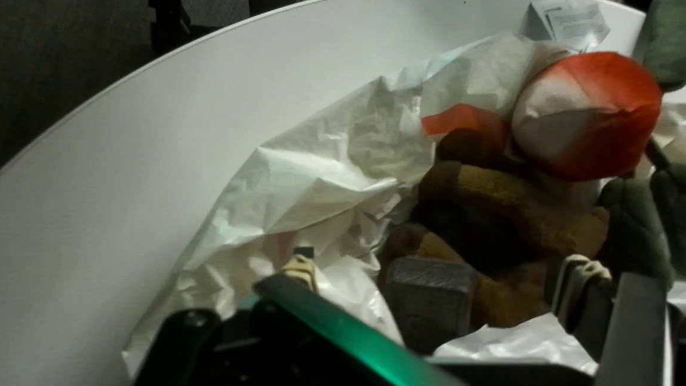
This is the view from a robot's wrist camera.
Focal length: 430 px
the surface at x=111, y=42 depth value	1334mm
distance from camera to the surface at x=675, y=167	287mm
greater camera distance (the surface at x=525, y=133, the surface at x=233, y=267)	the surface at x=525, y=133
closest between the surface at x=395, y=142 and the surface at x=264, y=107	the surface at x=395, y=142
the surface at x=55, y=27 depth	1307mm
